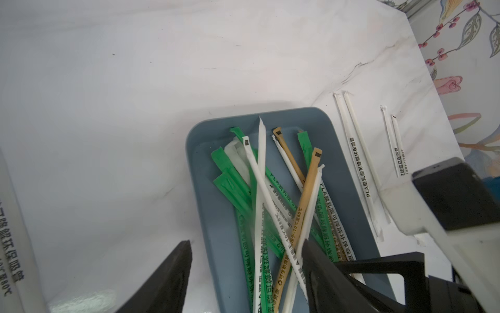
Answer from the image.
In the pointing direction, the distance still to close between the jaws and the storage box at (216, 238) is 6 cm.
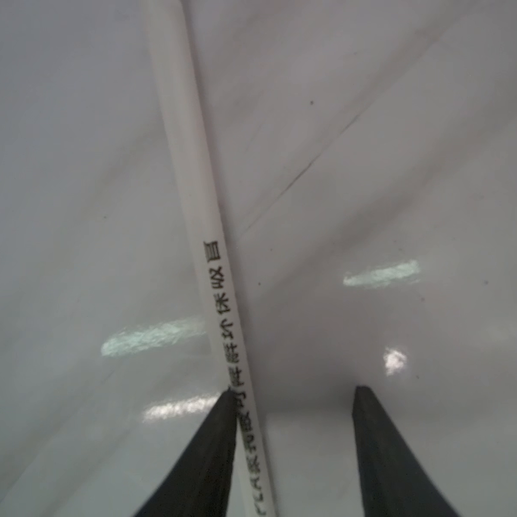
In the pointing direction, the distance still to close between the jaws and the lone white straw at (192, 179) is 2 cm.
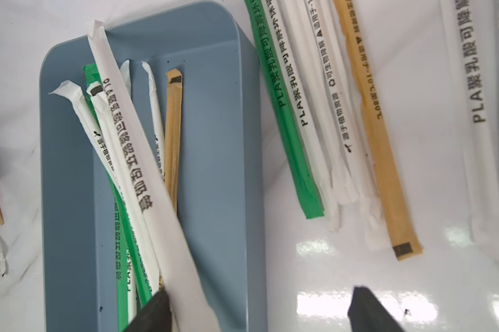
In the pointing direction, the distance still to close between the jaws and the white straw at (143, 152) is 4 cm.
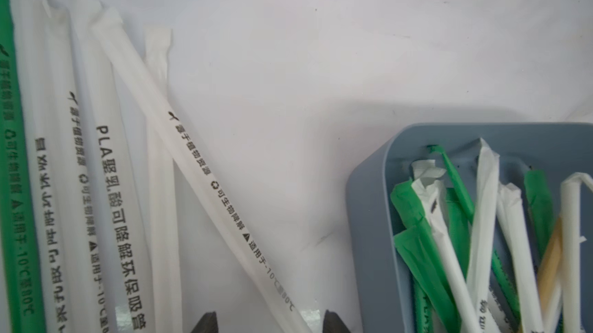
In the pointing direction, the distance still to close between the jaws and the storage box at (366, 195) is 4 cm.
